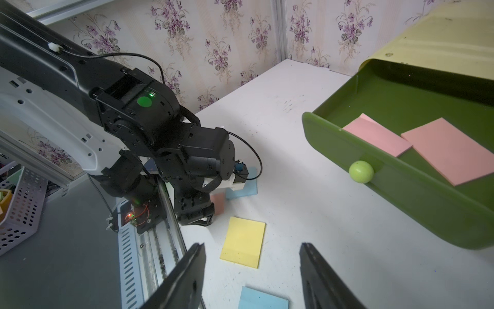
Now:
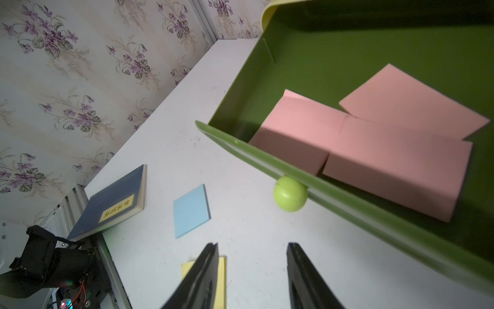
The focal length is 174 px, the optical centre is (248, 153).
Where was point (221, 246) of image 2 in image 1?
[263, 216]
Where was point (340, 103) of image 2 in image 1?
[403, 134]
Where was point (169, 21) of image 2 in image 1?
[254, 33]
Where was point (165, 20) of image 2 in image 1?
[252, 31]
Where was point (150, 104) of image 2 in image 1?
[217, 93]
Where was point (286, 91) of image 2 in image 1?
[363, 114]
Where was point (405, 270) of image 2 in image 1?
[416, 278]
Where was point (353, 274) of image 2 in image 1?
[371, 268]
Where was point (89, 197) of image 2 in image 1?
hidden
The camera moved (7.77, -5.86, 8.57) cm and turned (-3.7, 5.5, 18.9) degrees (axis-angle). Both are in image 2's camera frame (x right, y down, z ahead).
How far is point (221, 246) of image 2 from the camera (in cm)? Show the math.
Match in image 1: (263, 216)
Lens distortion: small, but non-square pixels can throw off triangulation
Estimated depth ≈ 29.6 cm
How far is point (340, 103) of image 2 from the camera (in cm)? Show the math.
Match in image 1: (403, 134)
Lens distortion: small
Without the rotation = (403, 134) rotated by (3.7, -5.5, -18.9) degrees = (363, 80)
Parallax in x = 363 − 340 = 23 px
Pixels from centre = 363 − 248 = 115 px
Depth = (focal length × move right − pixels from centre × move ahead) ÷ parallax = (174 × 7.77 − 115 × 8.57) ÷ 23 = (1351.98 − 985.55) ÷ 23 = 366.43 ÷ 23 = 15.9 cm
